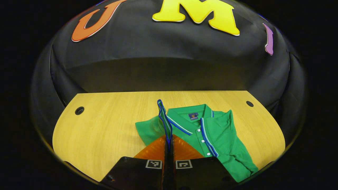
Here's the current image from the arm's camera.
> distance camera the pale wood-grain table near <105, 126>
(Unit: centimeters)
19.3 centimeters
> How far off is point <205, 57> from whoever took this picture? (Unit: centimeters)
25.4 centimeters
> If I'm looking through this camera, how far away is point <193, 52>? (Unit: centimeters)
24.0 centimeters
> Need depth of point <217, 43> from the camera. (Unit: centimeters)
21.2 centimeters
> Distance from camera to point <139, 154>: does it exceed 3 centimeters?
Yes
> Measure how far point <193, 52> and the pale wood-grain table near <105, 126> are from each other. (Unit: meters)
0.392 meters
